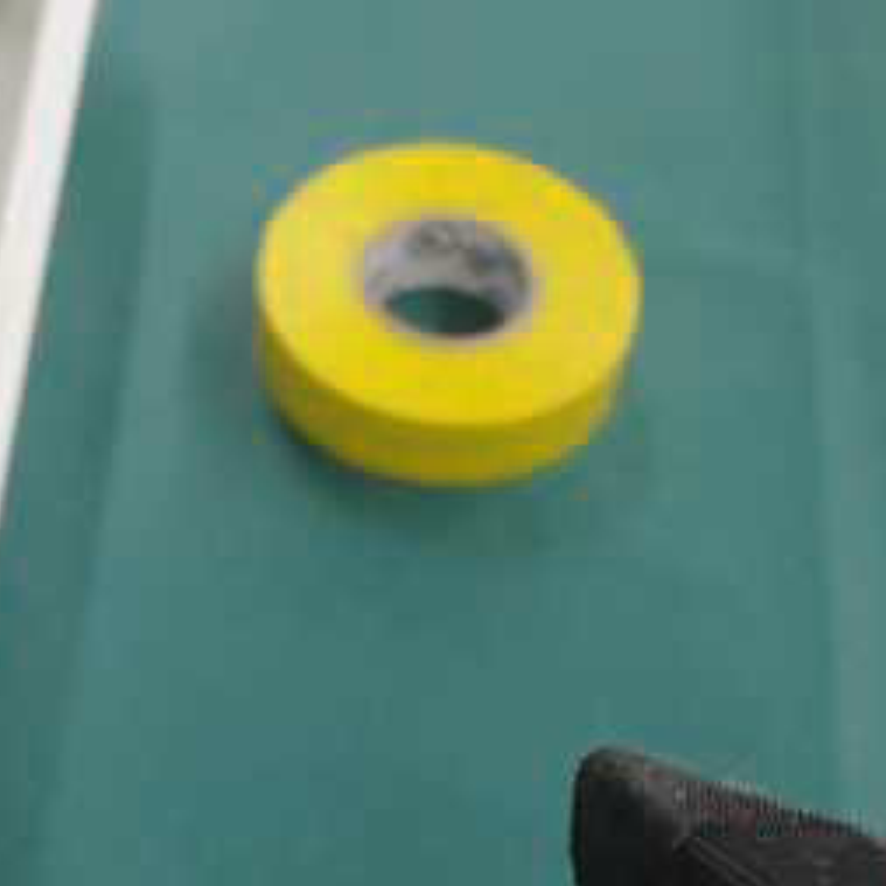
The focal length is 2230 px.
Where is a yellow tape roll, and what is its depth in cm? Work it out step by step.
Location: (450, 295)
Edges: (260, 315), (639, 315)
Size in the image = 639 - 260 = 379 px
Actual size: about 7.4 cm
Distance = focal length * actual size / size in the image = 2230 * 7.4 / 379 = 43.5 cm
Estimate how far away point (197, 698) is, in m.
0.406
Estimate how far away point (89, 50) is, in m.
0.499
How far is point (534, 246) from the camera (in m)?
0.444
